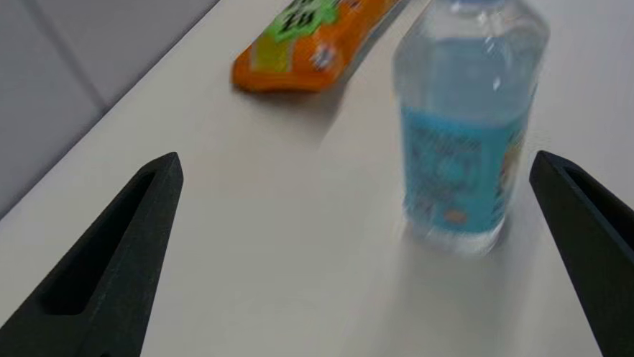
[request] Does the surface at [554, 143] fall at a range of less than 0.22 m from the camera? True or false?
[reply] False
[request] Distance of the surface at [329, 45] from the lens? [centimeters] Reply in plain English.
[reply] The estimated depth of the surface at [329, 45] from the camera is 36.5 cm.
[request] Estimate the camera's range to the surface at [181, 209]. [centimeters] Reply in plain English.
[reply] The range from the camera to the surface at [181, 209] is 34.0 cm.
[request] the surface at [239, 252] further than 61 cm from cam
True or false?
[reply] False
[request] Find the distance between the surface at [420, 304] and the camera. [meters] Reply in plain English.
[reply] The depth of the surface at [420, 304] is 0.257 m.
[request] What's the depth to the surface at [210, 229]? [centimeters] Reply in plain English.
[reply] The surface at [210, 229] appears at a camera distance of 32.3 cm.
